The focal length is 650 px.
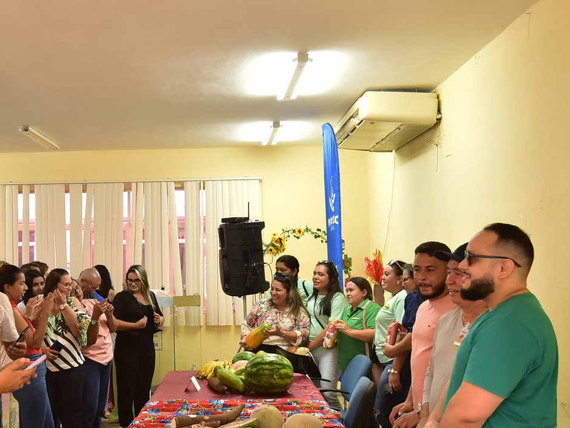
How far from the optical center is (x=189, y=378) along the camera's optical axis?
15.3ft

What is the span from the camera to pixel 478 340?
2.19m

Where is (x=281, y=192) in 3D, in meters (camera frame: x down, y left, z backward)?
(-0.29, 0.07, -9.15)

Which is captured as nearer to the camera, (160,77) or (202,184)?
(160,77)

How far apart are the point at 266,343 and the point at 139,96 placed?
276 centimetres

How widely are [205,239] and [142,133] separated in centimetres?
178

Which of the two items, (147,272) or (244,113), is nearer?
(244,113)

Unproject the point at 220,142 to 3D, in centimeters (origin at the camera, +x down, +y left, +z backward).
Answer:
(-96, 89, -876)

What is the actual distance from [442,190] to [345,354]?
1.75 m

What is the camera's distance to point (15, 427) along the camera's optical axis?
465 cm

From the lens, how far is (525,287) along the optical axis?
2.31 m

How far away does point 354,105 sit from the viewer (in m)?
6.58

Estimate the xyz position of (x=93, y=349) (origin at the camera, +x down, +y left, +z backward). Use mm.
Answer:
(1154, 1633, -5374)

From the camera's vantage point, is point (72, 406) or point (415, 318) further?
point (72, 406)

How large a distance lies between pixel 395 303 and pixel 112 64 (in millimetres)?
3008

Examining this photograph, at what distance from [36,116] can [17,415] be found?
11.7ft

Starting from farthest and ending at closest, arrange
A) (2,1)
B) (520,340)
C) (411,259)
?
(411,259)
(2,1)
(520,340)

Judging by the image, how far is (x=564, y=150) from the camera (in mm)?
3966

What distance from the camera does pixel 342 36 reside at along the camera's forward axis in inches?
192

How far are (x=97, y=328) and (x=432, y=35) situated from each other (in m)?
3.57

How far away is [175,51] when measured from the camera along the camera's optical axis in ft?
16.6

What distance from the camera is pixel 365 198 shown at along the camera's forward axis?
9.18 meters

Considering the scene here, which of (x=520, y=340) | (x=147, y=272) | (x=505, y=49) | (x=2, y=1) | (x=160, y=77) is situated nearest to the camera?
(x=520, y=340)
